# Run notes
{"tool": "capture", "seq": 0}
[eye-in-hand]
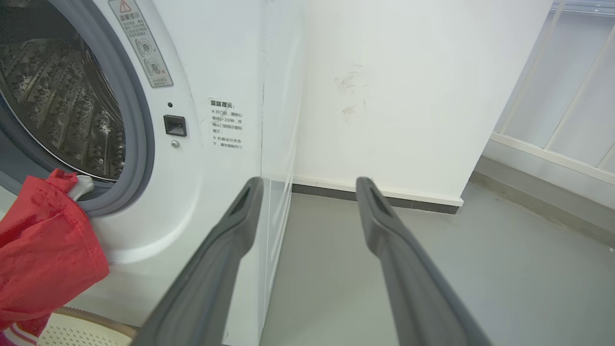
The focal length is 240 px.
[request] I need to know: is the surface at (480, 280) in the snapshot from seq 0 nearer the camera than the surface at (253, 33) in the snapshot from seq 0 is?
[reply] No
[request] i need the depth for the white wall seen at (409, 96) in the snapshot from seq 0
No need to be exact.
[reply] The white wall seen at (409, 96) in the snapshot from seq 0 appears at a camera distance of 787 millimeters.
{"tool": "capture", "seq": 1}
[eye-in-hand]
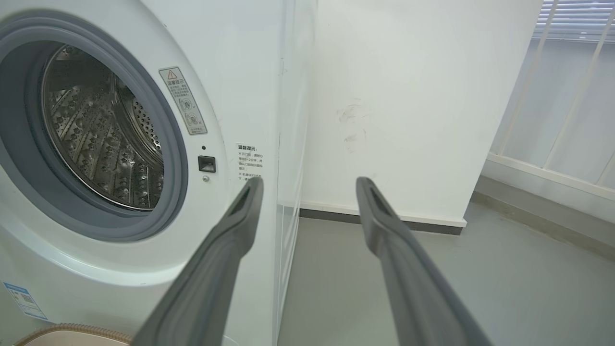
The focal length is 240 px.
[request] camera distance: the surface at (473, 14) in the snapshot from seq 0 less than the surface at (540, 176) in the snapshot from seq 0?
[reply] Yes
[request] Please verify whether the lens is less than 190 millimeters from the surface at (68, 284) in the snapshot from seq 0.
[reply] No
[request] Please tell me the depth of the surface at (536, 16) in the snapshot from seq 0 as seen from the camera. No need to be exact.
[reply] The camera sees the surface at (536, 16) in the snapshot from seq 0 at a depth of 642 millimeters.
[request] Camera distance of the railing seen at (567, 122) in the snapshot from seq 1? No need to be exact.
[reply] In camera coordinates, the railing seen at (567, 122) in the snapshot from seq 1 has a depth of 1089 millimeters.
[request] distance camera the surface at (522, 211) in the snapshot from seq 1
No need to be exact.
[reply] The surface at (522, 211) in the snapshot from seq 1 has a depth from the camera of 1125 millimeters.
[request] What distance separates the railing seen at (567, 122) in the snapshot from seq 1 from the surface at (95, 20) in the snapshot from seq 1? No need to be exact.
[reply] In the real scene, the railing seen at (567, 122) in the snapshot from seq 1 and the surface at (95, 20) in the snapshot from seq 1 are separated by 1728 millimeters, point to point.
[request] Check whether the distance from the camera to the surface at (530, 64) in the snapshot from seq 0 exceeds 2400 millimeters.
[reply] No
